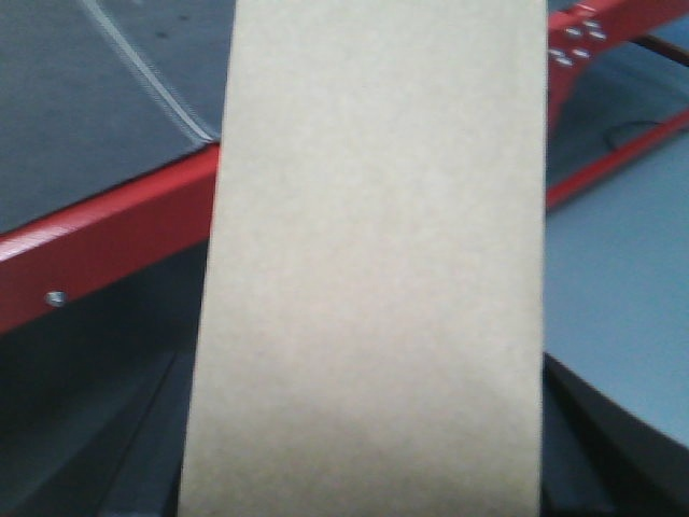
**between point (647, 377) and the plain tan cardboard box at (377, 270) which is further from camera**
Point (647, 377).

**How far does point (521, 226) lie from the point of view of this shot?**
84 mm.

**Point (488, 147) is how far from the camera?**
85 mm.

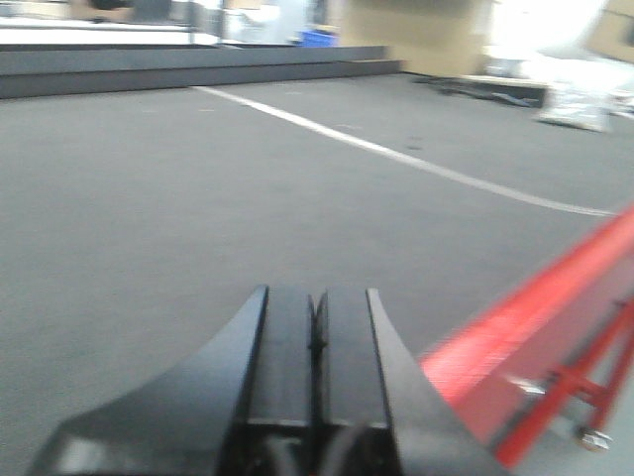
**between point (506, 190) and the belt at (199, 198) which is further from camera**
Point (506, 190).

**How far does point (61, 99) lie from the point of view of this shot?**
915 mm.

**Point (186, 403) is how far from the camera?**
74 mm.

